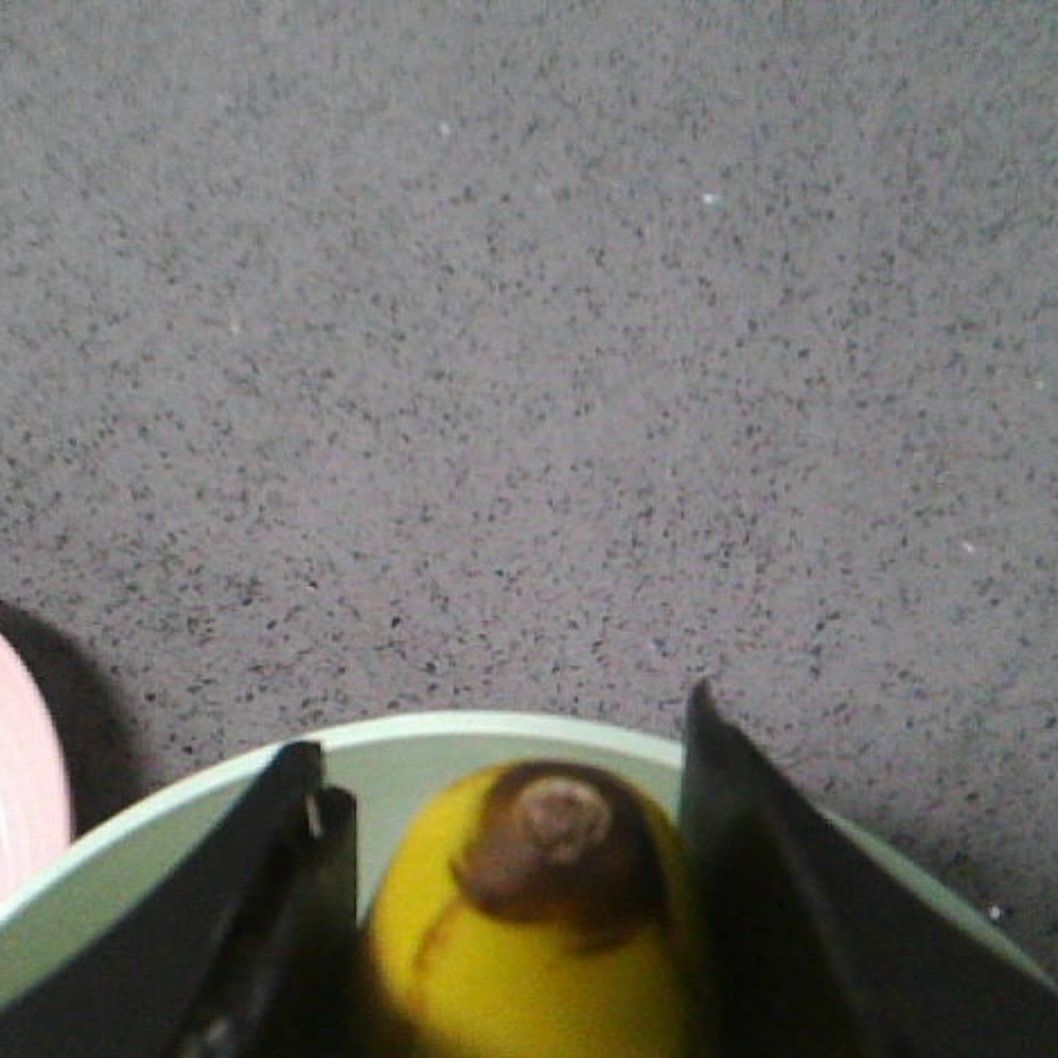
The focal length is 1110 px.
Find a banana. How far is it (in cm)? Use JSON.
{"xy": [531, 937], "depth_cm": 8.6}
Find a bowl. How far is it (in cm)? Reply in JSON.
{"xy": [400, 756], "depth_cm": 16.8}
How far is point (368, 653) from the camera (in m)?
0.284
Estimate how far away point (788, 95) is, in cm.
35.3
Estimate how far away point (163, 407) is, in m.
0.336
